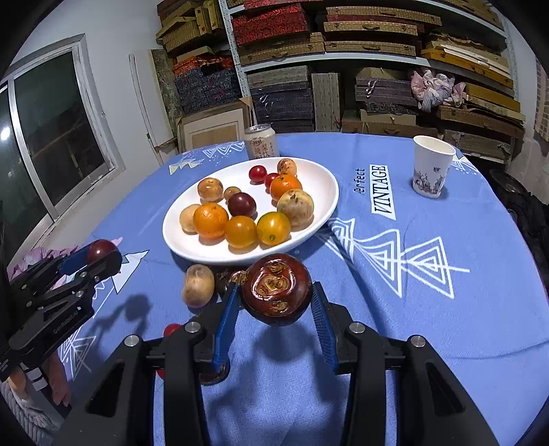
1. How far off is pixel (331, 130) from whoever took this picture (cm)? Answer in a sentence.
The photo places pixel (331, 130) at a depth of 119.9 cm.
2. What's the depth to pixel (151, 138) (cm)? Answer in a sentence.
From the lens, pixel (151, 138) is about 123.8 cm away.
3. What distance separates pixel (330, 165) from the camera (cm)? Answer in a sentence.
The photo places pixel (330, 165) at a depth of 38.2 cm.
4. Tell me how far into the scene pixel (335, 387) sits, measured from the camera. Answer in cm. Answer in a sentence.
The estimated depth of pixel (335, 387) from the camera is 12.6 cm.
